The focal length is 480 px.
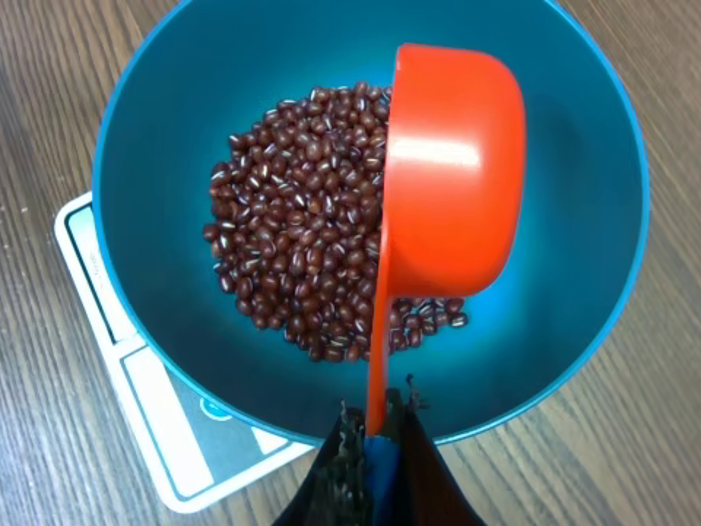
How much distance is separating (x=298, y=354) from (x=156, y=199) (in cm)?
7.5

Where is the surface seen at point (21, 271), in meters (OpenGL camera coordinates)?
(-0.159, -0.004, -0.244)

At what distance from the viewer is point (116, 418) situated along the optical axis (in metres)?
0.226

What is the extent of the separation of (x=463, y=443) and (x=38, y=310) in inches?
8.33

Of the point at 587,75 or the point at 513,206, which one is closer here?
the point at 513,206

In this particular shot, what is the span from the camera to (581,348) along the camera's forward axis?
0.420 ft

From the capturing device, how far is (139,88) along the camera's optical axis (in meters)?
0.156

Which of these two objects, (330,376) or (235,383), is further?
(330,376)

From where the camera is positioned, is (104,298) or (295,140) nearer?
(295,140)

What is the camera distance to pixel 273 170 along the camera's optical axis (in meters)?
0.193

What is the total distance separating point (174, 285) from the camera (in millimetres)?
163

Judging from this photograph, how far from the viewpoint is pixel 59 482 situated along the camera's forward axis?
0.220 metres

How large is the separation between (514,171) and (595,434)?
0.178m

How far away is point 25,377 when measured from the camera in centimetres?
23.1

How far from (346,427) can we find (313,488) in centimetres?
1.7

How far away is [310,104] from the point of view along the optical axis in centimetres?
20.6

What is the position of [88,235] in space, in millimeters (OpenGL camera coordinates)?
(-121, 13, -230)

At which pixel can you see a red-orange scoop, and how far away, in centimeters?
(454, 174), 9.4 centimeters
